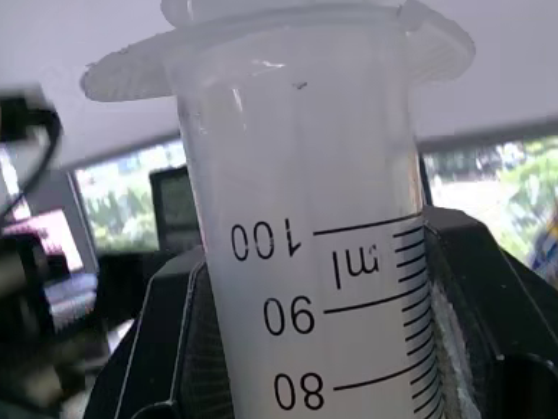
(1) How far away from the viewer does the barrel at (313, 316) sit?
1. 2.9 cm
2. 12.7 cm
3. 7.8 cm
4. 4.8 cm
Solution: 3. 7.8 cm
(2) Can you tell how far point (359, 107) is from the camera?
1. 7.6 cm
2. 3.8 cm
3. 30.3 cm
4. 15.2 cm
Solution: 1. 7.6 cm
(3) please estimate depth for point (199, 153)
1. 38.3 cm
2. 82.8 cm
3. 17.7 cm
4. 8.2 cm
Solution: 4. 8.2 cm
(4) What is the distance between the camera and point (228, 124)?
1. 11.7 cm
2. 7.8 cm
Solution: 2. 7.8 cm
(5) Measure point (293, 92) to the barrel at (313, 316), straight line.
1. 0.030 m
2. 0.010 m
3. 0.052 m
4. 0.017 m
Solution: 1. 0.030 m
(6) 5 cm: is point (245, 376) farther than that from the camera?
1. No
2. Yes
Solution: 2. Yes
